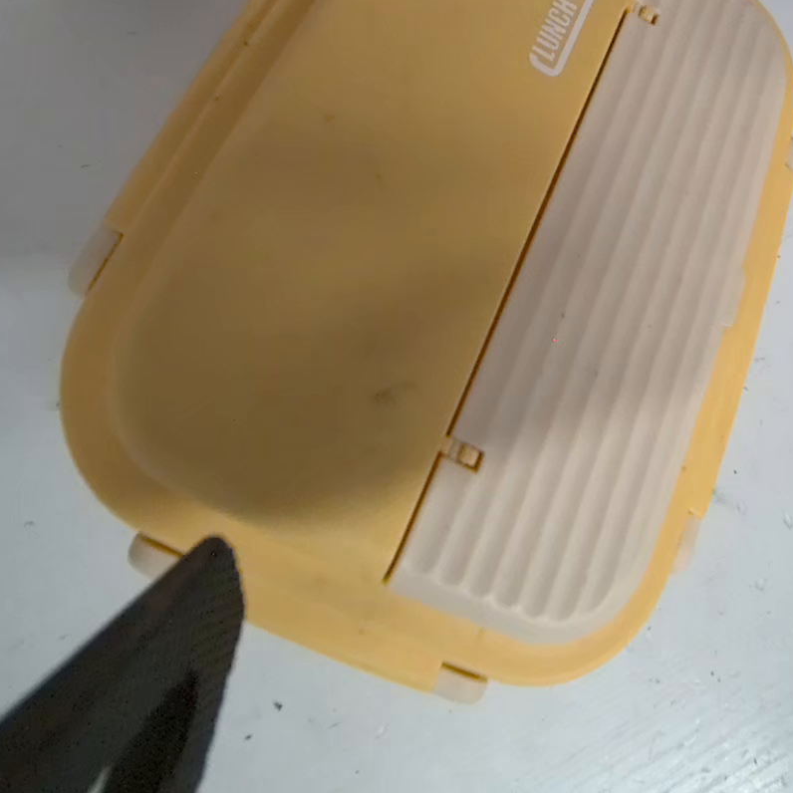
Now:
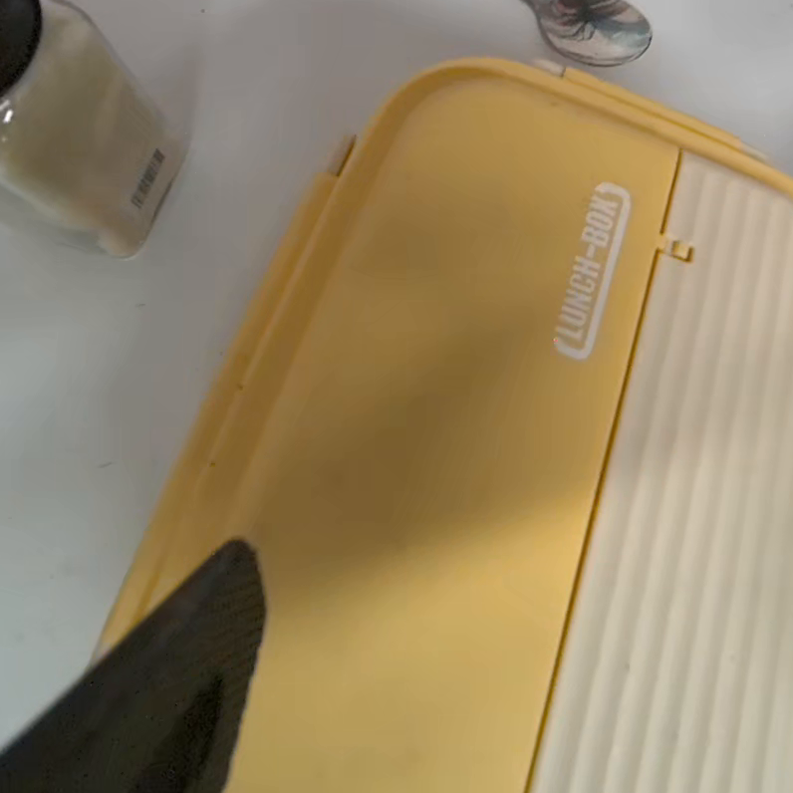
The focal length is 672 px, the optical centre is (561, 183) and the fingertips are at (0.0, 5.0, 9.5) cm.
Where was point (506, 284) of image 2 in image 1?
[492, 3]
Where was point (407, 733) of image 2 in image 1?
[371, 326]
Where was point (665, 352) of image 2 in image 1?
[624, 87]
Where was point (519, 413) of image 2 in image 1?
[493, 106]
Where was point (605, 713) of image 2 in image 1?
[539, 344]
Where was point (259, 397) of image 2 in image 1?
[262, 52]
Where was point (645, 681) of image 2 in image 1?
[575, 328]
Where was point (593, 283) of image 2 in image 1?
[568, 19]
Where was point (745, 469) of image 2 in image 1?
[680, 191]
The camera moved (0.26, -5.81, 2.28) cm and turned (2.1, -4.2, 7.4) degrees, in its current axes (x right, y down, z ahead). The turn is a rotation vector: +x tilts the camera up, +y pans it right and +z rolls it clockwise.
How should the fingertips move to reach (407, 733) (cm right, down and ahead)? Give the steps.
In image 1: (371, 326)
Lens distortion: small
With the camera's turn undone = (371, 326) rotated by (-2.1, 4.2, -7.4) degrees = (443, 369)
Parallax in y = 369 - 733 = -364 px
Pixels from centre = 369 - 183 = 186 px
Depth = (focal length × move down - pixels from centre × move ahead) / parallax = (672 × (-5.81) - 186 × 2.28) / (-364) = (-3904.32 - 424.08) / (-364) = -4328.4 / (-364) = 11.9 cm
Right of the camera ≈ -2.7 cm
Down from the camera ≈ 9.1 cm
From the fingertips = (right, down, depth) - fingertips = (-2.7, 9.1, 11.9) - (0.0, 5.0, 9.5) = (-2.7, 4.1, 2.4) cm
Between the fingers? no
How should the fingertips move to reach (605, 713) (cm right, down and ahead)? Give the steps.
In image 1: (539, 344)
Lens distortion: small
With the camera's turn undone = (539, 344) rotated by (-2.1, 4.2, -7.4) degrees = (611, 369)
Parallax in y = 369 - 713 = -344 px
Pixels from centre = 369 - 183 = 186 px
Depth = (focal length × move down - pixels from centre × move ahead) / parallax = (672 × (-5.81) - 186 × 2.28) / (-344) = (-3904.32 - 424.08) / (-344) = -4328.4 / (-344) = 12.6 cm
Right of the camera ≈ 0.8 cm
Down from the camera ≈ 9.3 cm
From the fingertips = (right, down, depth) - fingertips = (0.8, 9.3, 12.6) - (0.0, 5.0, 9.5) = (0.8, 4.3, 3.1) cm
Between the fingers? no
